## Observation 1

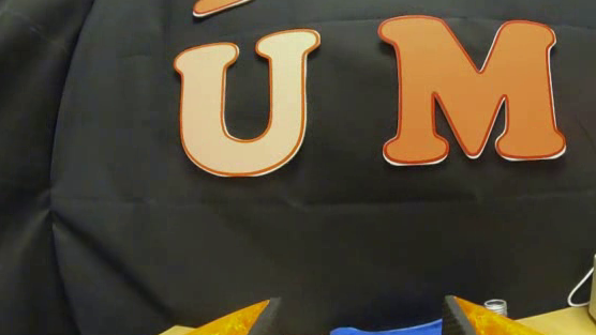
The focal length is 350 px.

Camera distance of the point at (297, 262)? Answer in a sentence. Along the camera's viewing axis, the point at (297, 262) is 63.5 centimetres out.
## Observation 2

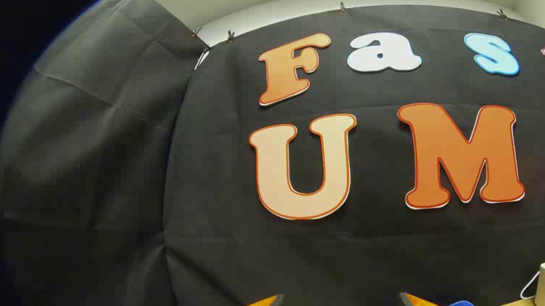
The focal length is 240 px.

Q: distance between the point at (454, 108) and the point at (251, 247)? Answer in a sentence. The point at (251, 247) lies at a distance from the point at (454, 108) of about 73.9 centimetres.
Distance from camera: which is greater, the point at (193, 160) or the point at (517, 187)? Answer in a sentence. Comparing the point at (193, 160) with the point at (517, 187), the object at greater depth is the point at (193, 160).
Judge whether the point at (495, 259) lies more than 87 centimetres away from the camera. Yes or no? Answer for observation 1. no
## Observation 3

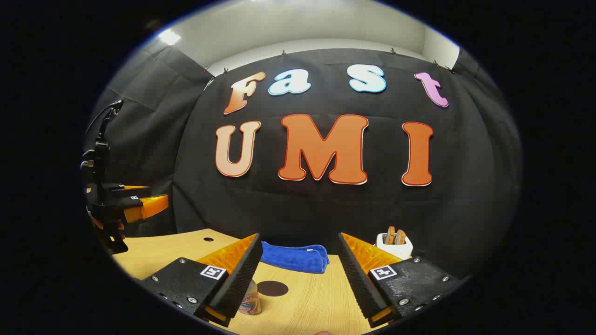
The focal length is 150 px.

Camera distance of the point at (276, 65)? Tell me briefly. The depth of the point at (276, 65) is 75.0 centimetres.
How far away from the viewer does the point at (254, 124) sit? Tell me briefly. The point at (254, 124) sits 67.7 centimetres from the camera.
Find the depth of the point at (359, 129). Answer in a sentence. The range from the camera to the point at (359, 129) is 53.2 centimetres.
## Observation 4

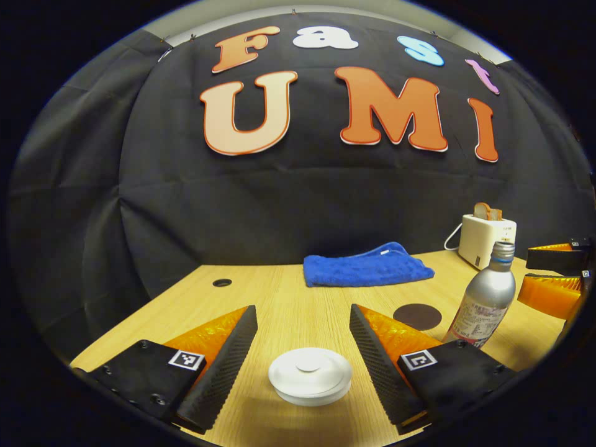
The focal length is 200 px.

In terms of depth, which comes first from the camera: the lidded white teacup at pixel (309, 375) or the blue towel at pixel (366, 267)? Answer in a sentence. In the comparison between the lidded white teacup at pixel (309, 375) and the blue towel at pixel (366, 267), the closer to the camera is the lidded white teacup.
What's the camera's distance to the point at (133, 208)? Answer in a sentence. The point at (133, 208) lies at roughly 50.5 centimetres from the camera.
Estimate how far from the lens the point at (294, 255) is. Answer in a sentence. The point at (294, 255) appears at a camera distance of 61.9 centimetres.
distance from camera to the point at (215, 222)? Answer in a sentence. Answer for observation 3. The point at (215, 222) has a depth from the camera of 69.9 centimetres.
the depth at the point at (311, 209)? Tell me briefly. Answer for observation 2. The depth of the point at (311, 209) is 59.5 centimetres.
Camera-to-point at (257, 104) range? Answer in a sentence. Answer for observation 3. The distance from the camera to the point at (257, 104) is 70.7 centimetres.
